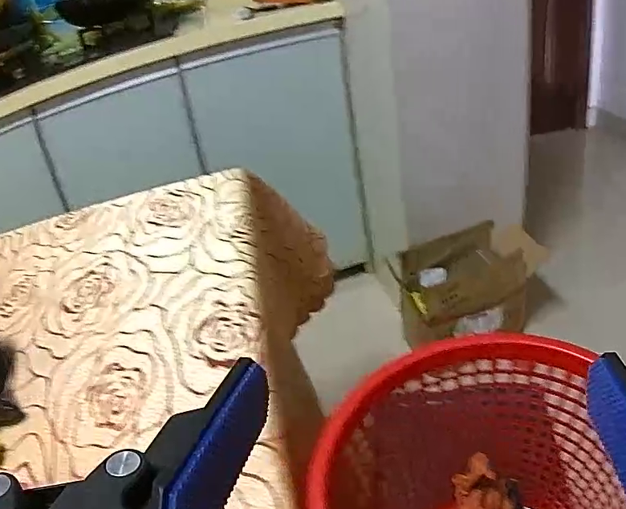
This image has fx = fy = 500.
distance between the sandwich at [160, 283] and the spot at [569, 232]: sandwich not found
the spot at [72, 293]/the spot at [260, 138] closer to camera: the spot at [72, 293]
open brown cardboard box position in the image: [464, 281]
